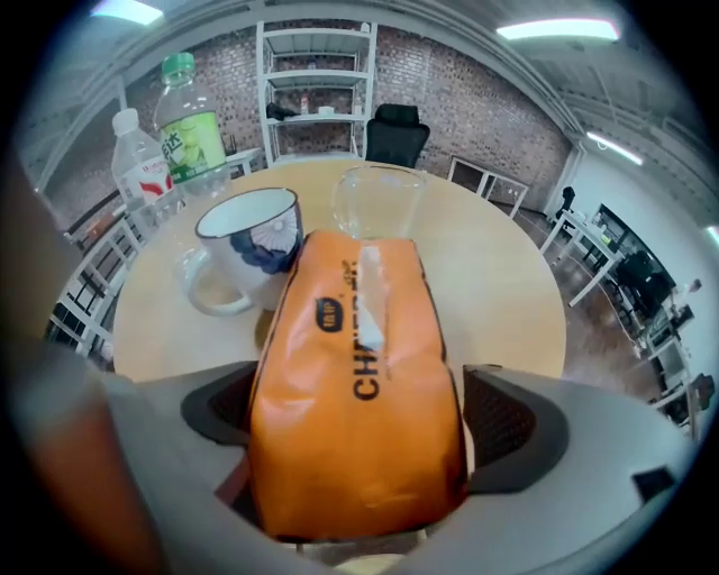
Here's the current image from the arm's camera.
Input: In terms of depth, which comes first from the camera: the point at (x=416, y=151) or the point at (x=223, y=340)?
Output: the point at (x=223, y=340)
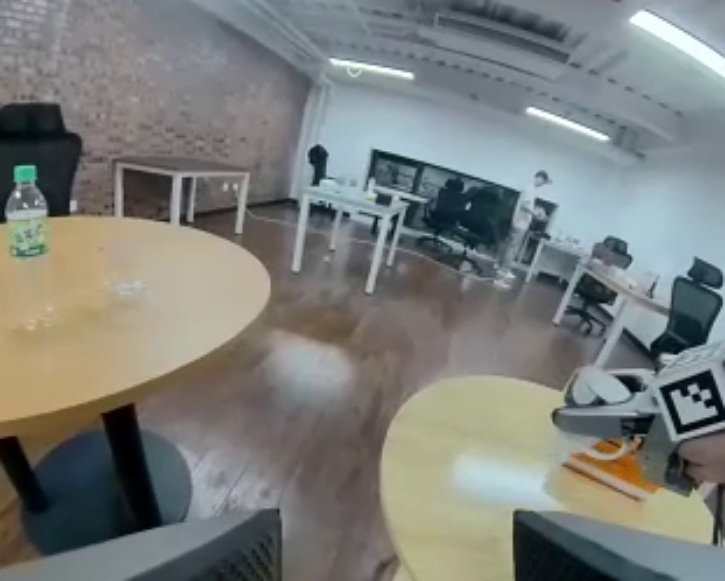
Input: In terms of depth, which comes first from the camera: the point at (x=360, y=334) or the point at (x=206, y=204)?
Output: the point at (x=360, y=334)
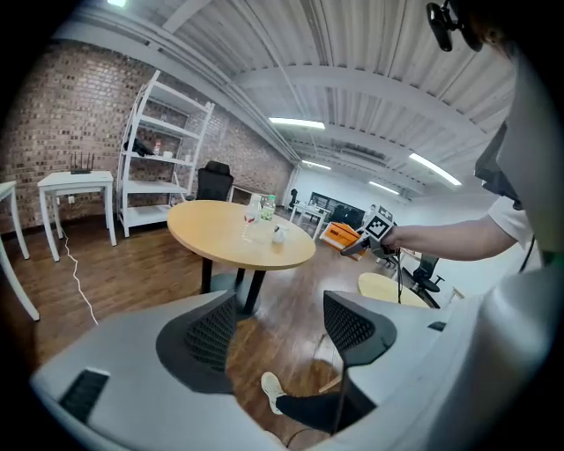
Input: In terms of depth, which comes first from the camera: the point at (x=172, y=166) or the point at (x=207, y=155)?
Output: the point at (x=172, y=166)
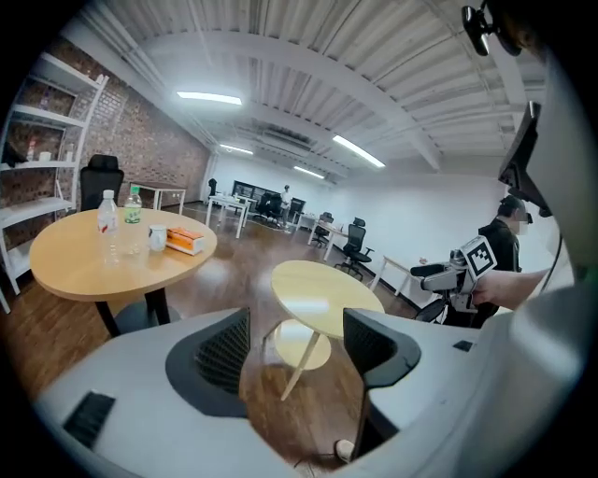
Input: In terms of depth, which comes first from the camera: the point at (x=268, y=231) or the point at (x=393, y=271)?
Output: the point at (x=393, y=271)
